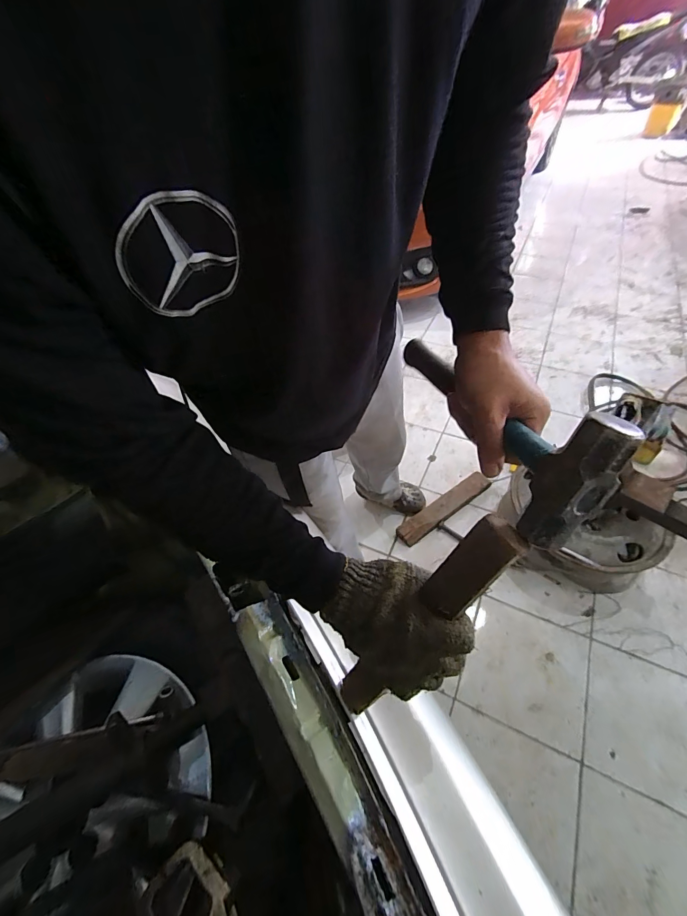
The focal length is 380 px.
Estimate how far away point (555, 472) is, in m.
0.357
